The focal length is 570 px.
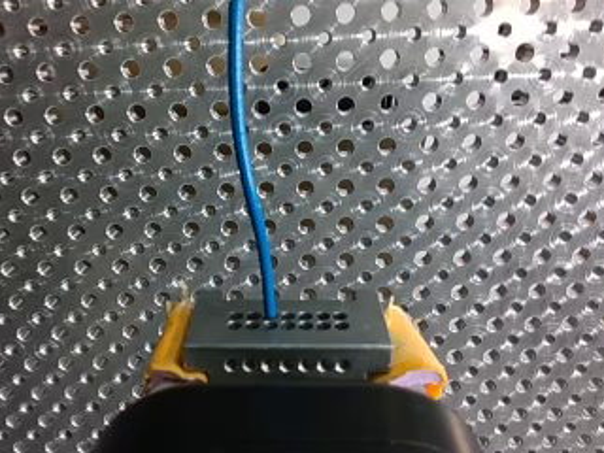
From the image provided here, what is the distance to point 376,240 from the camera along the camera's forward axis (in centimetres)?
29.6

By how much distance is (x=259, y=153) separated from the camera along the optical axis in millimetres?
282

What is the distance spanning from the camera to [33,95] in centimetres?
27.1

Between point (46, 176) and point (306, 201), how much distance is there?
13.3 cm

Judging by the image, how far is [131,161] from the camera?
280 mm

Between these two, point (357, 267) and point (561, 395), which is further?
point (561, 395)

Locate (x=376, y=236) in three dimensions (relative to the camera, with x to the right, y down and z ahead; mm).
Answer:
(39, 5, 295)

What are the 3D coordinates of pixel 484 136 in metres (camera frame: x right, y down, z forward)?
(0.087, -0.043, 0.278)

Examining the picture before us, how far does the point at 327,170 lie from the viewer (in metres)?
0.286

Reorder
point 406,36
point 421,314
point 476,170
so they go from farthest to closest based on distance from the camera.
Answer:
point 421,314
point 476,170
point 406,36

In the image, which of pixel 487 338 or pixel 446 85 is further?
pixel 487 338

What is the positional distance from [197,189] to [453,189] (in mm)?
128

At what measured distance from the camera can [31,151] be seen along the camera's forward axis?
0.915 feet

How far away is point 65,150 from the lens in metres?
0.281

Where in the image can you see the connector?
[287,338]

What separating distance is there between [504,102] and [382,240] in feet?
0.286

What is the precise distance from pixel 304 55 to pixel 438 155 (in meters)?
0.080

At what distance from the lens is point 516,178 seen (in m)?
0.288
